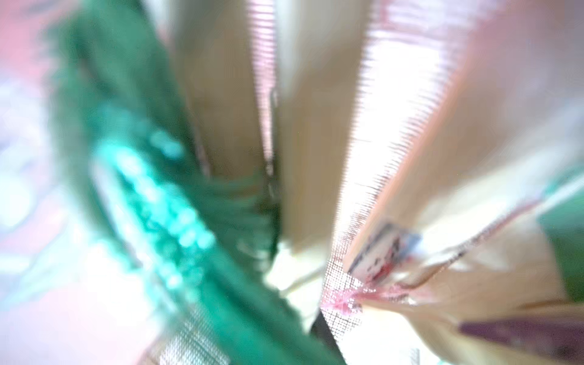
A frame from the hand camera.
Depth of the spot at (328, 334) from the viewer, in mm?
Around 71 mm
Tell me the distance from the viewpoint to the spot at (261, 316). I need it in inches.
Around 3 in
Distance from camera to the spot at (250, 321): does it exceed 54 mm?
Yes
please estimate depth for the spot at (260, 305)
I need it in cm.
Around 9 cm
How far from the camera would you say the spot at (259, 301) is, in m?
Around 0.09 m
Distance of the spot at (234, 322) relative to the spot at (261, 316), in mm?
Around 13 mm
